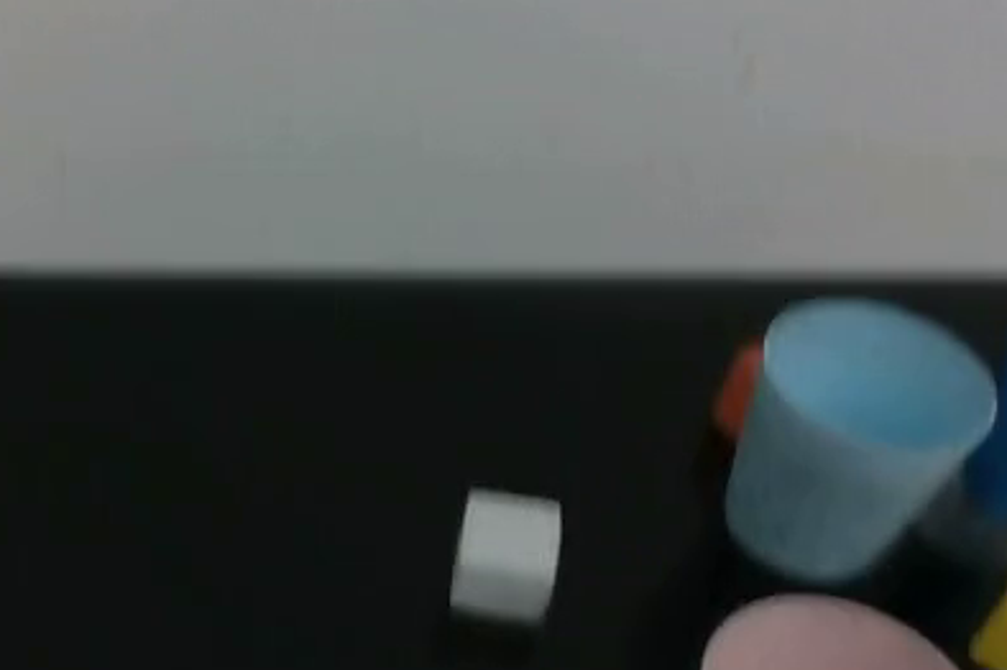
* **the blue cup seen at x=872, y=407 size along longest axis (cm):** 10
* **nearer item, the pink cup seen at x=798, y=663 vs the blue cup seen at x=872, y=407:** pink cup
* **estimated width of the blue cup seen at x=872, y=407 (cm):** 7
